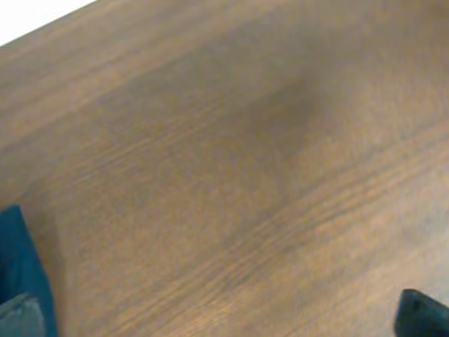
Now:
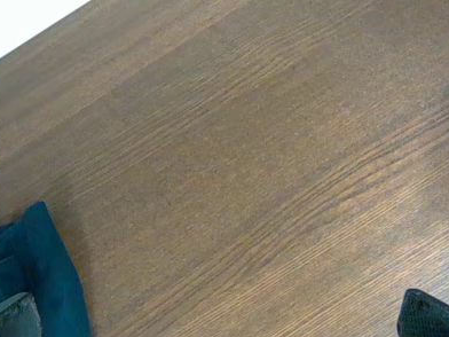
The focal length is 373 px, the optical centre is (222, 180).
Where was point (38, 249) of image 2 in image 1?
[9, 255]
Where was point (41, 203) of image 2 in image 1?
[16, 207]
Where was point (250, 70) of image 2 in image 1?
[237, 91]
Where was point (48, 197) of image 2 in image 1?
[23, 202]
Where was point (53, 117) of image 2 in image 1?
[34, 120]
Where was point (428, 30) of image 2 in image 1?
[405, 69]
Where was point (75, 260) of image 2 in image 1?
[47, 269]
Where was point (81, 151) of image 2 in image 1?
[62, 157]
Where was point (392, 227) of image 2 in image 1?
[365, 252]
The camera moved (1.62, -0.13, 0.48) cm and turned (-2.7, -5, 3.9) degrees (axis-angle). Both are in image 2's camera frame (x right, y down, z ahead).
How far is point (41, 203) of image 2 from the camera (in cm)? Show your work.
In image 1: (16, 207)
Lens distortion: small
With the camera's turn undone = (16, 207) rotated by (2.7, 5, -3.9) degrees = (59, 201)
Parallax in x = 59 - 41 = 18 px
Pixels from centre = 59 - 222 = -163 px
Depth = (focal length * move right - pixels from centre * move ahead) / parallax = (373 * 1.62 - (-163) * 0.48) / 18 = (604.26 - (-78.24)) / 18 = 682.5 / 18 = 37.9 cm
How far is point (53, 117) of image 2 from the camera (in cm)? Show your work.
In image 1: (34, 120)
Lens distortion: small
With the camera's turn undone = (34, 120) rotated by (2.7, 5, -3.9) degrees = (68, 116)
Parallax in x = 68 - 53 = 15 px
Pixels from centre = 68 - 222 = -154 px
Depth = (focal length * move right - pixels from centre * move ahead) / parallax = (373 * 1.62 - (-154) * 0.48) / 15 = (604.26 - (-73.92)) / 15 = 678.18 / 15 = 45.2 cm
